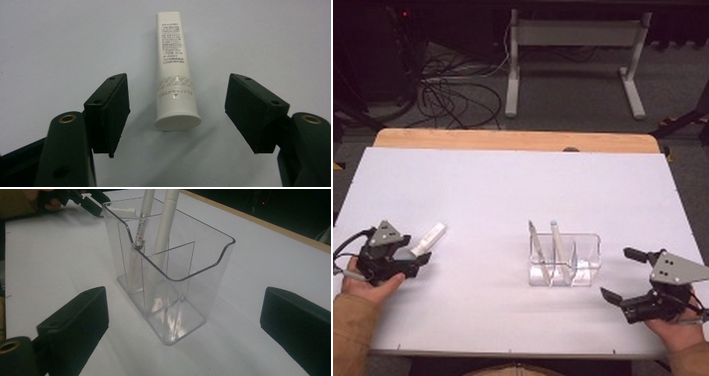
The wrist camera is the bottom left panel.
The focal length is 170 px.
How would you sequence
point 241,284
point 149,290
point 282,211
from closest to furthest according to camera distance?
point 149,290 → point 241,284 → point 282,211

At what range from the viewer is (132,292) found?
0.191 m

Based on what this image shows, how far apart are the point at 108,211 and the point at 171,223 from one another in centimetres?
6.0

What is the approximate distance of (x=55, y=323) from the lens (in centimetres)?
5.6

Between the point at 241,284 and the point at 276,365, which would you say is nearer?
the point at 276,365

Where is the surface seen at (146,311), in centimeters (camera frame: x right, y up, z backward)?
(-1.9, -3.0, -17.4)

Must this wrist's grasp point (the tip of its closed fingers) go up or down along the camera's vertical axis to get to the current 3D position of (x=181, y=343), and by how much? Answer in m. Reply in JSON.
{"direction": "down", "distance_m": 0.056}

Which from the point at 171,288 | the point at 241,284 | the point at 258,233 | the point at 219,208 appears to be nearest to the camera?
the point at 171,288

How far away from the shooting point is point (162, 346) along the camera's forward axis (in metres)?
0.169

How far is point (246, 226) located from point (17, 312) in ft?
1.496

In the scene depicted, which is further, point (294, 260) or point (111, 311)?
point (294, 260)

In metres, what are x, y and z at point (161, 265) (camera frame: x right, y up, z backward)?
(-0.004, 0.015, -0.155)

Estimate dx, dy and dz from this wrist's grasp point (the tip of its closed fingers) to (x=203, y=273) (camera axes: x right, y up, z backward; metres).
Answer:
(0.018, 0.013, -0.009)

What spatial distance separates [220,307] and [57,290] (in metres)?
0.208

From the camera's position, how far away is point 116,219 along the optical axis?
0.151 meters

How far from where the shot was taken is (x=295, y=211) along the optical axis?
1.576m

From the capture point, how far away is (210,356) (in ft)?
0.535

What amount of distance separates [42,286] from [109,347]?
0.434ft

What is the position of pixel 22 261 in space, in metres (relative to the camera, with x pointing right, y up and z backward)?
(-0.216, 0.031, -0.255)

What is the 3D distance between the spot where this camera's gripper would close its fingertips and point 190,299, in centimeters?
2.4

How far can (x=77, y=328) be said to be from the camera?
63 mm

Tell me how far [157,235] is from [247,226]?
1.071 ft

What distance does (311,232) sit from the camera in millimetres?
1476

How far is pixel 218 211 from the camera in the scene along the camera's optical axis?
479 mm

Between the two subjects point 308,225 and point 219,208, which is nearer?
point 219,208

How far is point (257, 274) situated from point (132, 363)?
22.6cm

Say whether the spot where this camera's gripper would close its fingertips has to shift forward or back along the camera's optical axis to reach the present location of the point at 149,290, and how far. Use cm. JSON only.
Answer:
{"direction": "forward", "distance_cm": 3.4}
